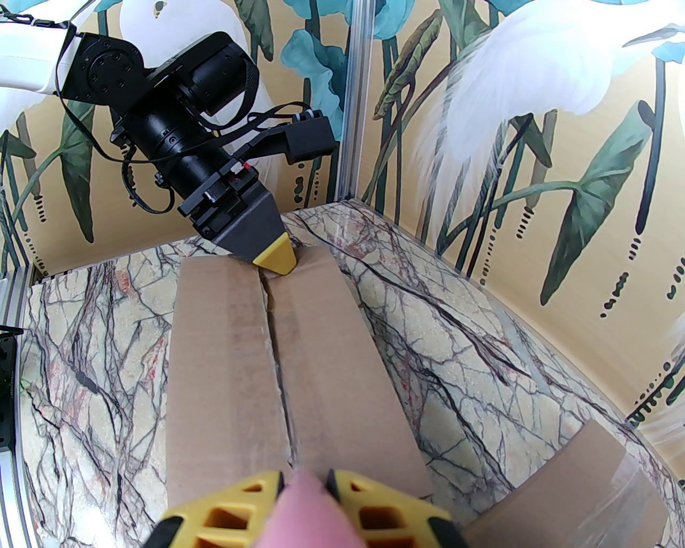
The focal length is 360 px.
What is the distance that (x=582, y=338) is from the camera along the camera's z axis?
0.41 m

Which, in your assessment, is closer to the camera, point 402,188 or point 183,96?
point 183,96

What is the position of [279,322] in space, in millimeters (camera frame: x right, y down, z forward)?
(-20, 32, 253)

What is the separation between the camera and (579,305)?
1.356 ft

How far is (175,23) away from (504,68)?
54.2 cm

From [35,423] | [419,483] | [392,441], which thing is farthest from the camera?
[35,423]

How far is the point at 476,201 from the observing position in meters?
0.55

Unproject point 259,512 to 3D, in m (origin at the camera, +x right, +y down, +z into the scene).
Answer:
(-0.010, 0.050, 0.064)

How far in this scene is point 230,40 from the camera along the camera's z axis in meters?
0.25

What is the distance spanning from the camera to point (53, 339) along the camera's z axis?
40.9 centimetres

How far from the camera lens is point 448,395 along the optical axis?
1.270 feet

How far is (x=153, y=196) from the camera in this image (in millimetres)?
629

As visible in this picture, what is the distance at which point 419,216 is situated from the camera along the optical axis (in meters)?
0.68

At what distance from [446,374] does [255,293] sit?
276mm

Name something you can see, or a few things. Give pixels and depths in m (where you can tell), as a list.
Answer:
- pink cutter [307,511]: 0.064 m
- taped box [584,476]

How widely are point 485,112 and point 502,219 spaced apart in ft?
0.58

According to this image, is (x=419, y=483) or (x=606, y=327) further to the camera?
(x=606, y=327)

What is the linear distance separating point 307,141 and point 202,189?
0.10 metres
